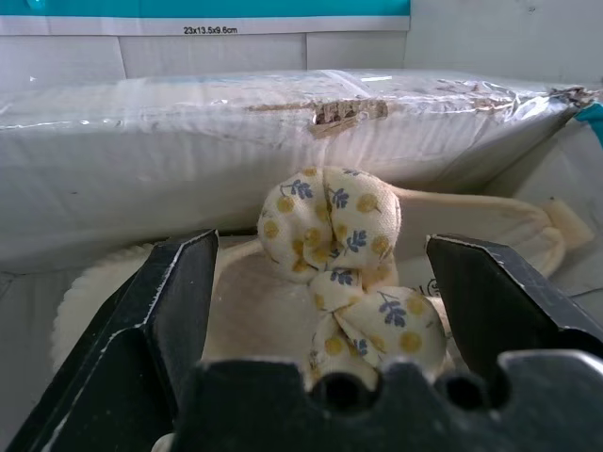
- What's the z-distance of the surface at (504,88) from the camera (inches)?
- Approximately 4.8 inches.
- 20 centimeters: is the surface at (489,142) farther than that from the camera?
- No.
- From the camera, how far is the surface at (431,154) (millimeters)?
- Approximately 129 millimeters.
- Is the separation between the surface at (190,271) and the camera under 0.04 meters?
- No.
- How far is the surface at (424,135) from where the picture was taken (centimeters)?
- Approximately 12.0 centimeters.
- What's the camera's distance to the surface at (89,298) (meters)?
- Approximately 0.112 meters.
